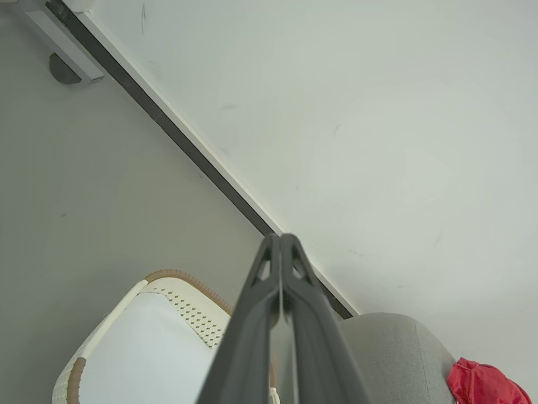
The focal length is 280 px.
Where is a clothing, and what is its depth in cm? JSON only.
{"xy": [488, 393], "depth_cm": 52.4}
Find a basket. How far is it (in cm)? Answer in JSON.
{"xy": [181, 278], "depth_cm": 43.8}
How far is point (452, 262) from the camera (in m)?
0.83
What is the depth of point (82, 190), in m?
0.53
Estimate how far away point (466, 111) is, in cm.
60.2
